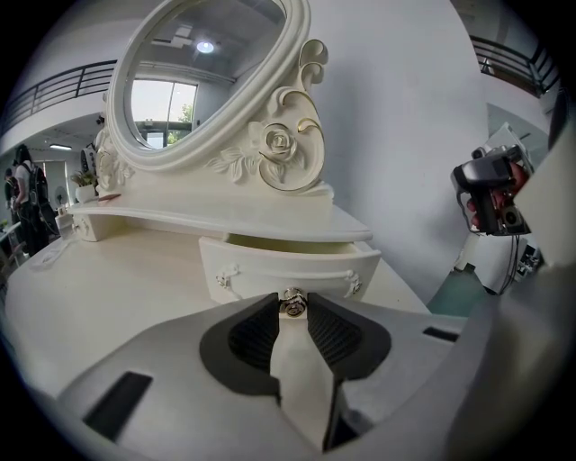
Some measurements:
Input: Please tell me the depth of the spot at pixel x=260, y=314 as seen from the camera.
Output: around 7.5cm
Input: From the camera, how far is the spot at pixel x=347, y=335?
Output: around 5.9cm
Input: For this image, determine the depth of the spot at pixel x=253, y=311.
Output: around 7.4cm
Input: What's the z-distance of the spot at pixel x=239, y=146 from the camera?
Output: around 20.9cm
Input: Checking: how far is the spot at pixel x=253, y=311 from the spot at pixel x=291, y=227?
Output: around 8.6cm
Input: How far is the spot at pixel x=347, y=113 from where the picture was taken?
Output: around 38.3cm
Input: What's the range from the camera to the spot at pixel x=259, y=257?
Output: around 10.1cm
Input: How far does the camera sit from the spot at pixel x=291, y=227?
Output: around 13.8cm
